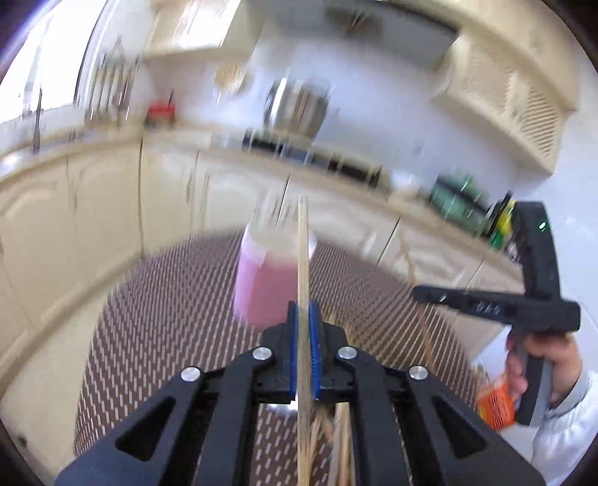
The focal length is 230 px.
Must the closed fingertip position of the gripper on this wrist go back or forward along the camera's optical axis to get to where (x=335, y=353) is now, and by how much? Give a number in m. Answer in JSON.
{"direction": "back", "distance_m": 0.050}

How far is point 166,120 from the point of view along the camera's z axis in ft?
3.882

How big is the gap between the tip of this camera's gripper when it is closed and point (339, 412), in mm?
136

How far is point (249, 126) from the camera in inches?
48.58

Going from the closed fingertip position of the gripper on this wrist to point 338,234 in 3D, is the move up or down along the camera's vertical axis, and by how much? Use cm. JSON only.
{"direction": "up", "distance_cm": 8.6}

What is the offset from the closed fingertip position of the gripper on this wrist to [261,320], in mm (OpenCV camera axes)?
(-44, 46, 120)

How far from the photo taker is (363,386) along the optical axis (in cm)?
6.1

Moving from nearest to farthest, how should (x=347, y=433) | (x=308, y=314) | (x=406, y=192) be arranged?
(x=308, y=314), (x=347, y=433), (x=406, y=192)

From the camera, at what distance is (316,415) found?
0.584 feet

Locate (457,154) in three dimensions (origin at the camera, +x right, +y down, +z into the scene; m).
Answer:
(0.880, -0.528, 0.983)

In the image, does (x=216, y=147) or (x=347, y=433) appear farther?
(x=216, y=147)

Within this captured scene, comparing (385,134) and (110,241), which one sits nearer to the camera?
(110,241)

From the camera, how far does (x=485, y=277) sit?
0.705 meters

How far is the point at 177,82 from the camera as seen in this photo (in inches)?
45.17

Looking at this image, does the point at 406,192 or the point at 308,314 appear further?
the point at 406,192

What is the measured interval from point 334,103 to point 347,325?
118.1 cm

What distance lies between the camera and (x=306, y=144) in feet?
2.691

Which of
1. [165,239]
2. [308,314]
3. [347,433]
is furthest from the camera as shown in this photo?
[165,239]

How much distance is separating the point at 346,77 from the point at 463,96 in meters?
0.634

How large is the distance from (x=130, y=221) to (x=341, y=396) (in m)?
1.298

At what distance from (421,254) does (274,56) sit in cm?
132.8

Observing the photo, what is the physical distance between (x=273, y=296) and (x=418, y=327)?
26.9 cm

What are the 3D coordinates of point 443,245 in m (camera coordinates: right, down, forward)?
(0.518, -0.013, 0.712)

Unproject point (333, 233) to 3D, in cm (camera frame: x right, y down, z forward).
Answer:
(11.9, -5.5, 80.5)

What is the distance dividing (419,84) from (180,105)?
60.76 inches

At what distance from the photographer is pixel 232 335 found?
0.240 metres

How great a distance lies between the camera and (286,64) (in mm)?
1006
